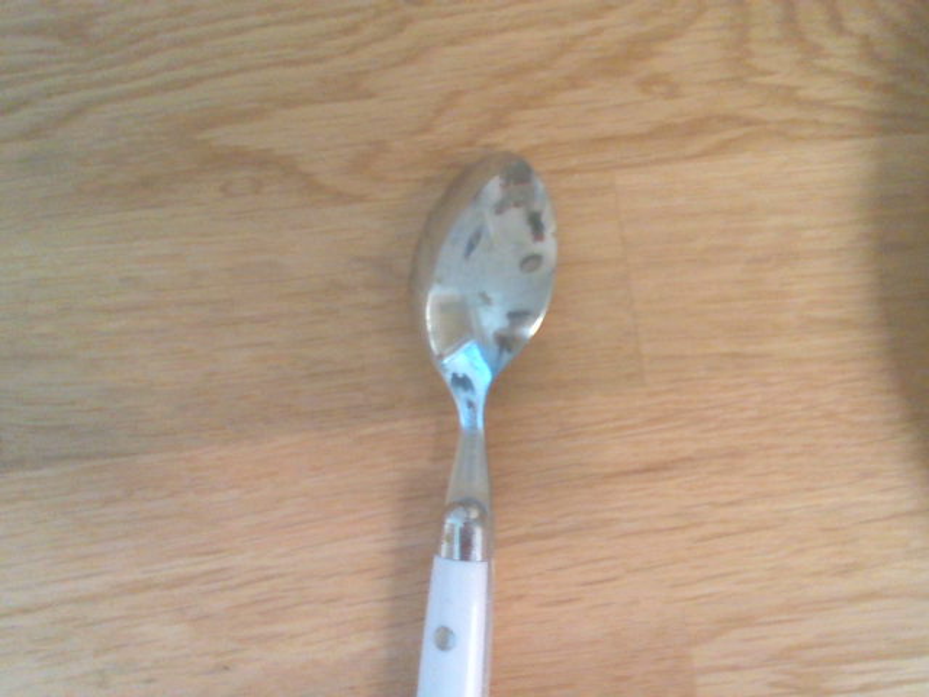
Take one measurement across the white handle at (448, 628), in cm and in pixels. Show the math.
Real span ≈ 1.4 cm
Opposite edges: (425, 626), (489, 632)
Span in pixels = √((489 − 425)² + (632 − 626)²) = 64 px
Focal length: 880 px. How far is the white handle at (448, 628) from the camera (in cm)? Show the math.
Depth = focal length × real span ÷ span in pixels = 880 × 1.4 ÷ 64 = 19.2 cm
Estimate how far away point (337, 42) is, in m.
0.20
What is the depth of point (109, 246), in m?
0.20
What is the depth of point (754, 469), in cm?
20.5
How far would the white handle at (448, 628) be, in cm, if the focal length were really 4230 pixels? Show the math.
Depth = focal length × real span ÷ span in pixels = 4230 × 1.4 ÷ 64 = 92.5 cm
